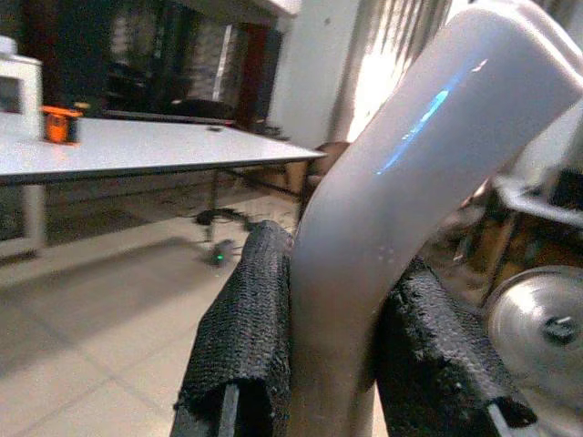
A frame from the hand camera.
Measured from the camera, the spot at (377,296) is 6.8 centimeters away.
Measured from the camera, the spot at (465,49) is 6.3 centimeters away.
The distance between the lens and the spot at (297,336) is 7.4 centimeters.
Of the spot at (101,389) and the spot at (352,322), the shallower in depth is the spot at (352,322).
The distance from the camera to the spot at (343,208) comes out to 6.6 centimeters.
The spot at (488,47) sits 6.2 centimeters from the camera.
